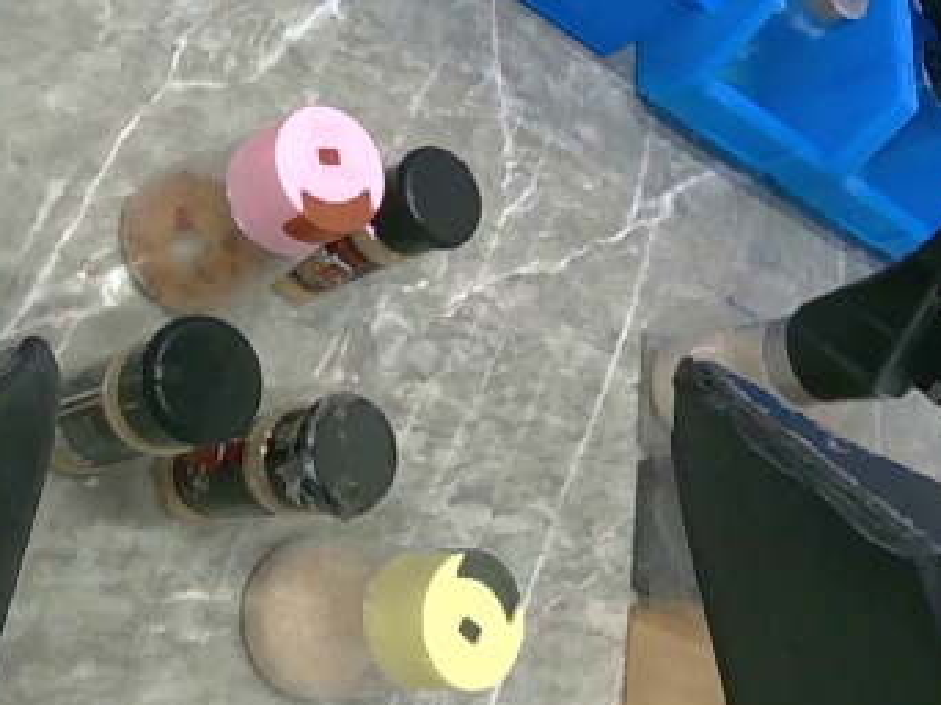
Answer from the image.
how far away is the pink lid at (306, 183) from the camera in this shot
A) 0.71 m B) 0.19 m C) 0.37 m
C
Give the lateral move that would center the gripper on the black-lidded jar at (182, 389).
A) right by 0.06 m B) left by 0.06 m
B
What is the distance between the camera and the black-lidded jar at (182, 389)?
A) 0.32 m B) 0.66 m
A
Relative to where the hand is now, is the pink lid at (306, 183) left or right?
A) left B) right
A
